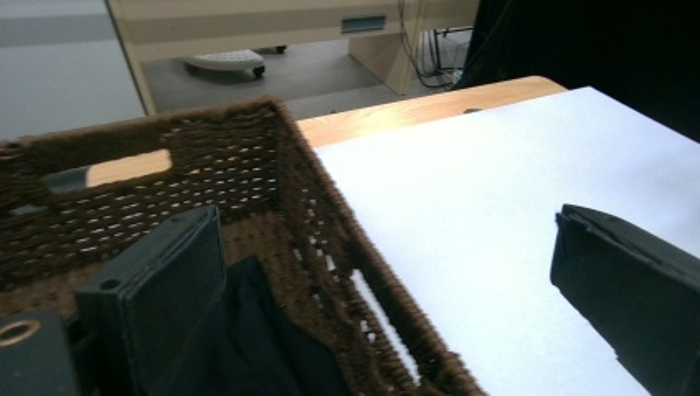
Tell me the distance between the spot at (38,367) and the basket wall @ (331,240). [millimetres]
Roughly 191 mm

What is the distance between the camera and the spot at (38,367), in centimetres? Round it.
Roughly 5 cm

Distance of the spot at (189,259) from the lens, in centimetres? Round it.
Roughly 8 cm

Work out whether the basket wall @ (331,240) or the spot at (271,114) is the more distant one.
The spot at (271,114)

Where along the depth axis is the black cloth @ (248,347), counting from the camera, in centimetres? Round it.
Roughly 26 cm

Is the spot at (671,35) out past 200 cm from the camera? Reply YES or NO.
NO

